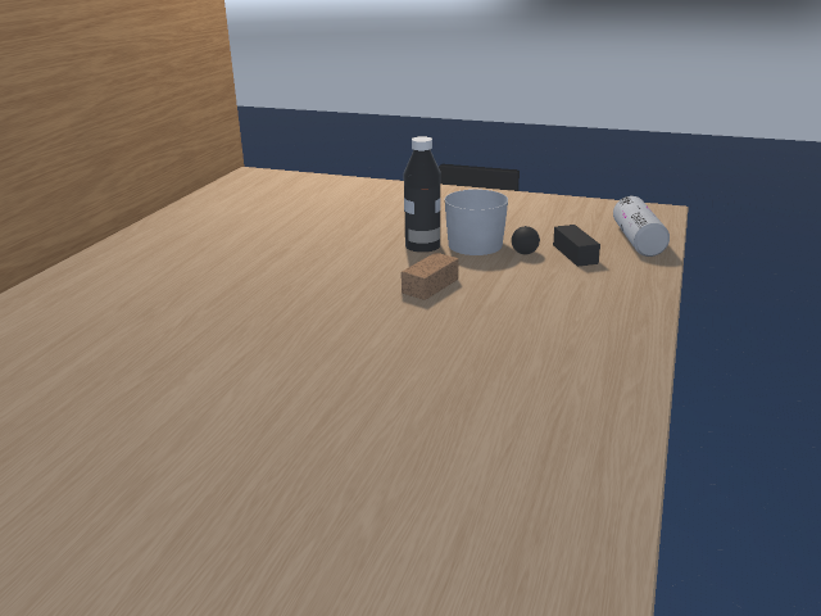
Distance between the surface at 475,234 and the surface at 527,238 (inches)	3.1
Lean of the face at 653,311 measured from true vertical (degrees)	90
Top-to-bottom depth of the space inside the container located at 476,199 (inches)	2.8
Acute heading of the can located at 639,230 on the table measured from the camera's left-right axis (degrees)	90
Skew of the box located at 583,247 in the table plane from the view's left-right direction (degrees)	76
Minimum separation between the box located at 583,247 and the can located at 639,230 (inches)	2.4
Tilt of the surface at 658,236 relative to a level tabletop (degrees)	89
